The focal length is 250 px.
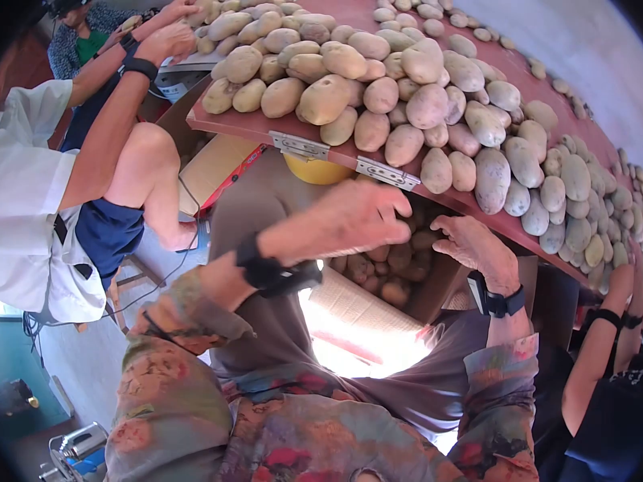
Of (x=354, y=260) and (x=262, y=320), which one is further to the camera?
(x=354, y=260)

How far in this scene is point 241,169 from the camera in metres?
0.772

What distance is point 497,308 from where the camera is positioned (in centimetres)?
25.1

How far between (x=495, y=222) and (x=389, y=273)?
354mm

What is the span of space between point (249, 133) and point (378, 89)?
0.734ft

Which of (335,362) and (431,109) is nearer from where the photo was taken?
(431,109)

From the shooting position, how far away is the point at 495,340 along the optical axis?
0.250 m

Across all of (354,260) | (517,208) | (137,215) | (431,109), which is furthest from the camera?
(354,260)

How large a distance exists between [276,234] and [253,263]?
32 millimetres

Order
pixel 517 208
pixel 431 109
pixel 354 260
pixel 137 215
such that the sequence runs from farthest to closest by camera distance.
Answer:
1. pixel 354 260
2. pixel 137 215
3. pixel 517 208
4. pixel 431 109

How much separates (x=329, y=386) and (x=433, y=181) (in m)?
0.332

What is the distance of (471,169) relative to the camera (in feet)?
1.070

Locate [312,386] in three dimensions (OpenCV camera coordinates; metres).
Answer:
(-0.014, 0.207, 0.308)

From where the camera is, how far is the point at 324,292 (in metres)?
0.520

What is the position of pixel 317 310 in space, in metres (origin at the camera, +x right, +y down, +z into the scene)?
(-0.013, 0.209, 0.732)

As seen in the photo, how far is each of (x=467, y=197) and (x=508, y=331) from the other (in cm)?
22.7

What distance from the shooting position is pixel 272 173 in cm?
85.9

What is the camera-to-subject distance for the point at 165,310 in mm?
197

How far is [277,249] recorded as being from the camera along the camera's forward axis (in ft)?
0.664

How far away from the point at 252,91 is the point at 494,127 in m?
0.391

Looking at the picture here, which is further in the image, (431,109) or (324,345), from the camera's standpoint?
(324,345)

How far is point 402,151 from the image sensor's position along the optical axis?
1.083ft

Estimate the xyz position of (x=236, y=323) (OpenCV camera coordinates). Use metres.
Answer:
(-0.093, 0.089, 0.247)
